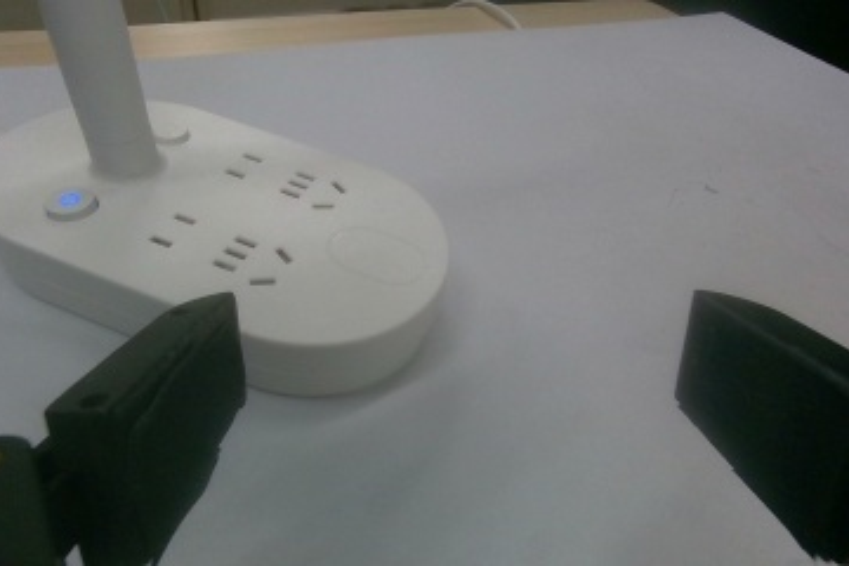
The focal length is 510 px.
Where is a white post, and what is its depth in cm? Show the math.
Position in the image: (107, 81)
Opposite edges: (70, 93), (136, 76)
Apparent size = √((136 - 70)² + (93 - 76)²) = 68 px
Real size ≈ 2.1 cm
Distance = focal length × real size / apparent size = 510 × 2.1 / 68 = 15.8 cm
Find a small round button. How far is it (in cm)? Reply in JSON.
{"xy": [74, 206], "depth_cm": 17.0}
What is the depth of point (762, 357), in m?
0.067
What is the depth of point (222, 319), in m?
0.083
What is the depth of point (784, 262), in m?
0.266
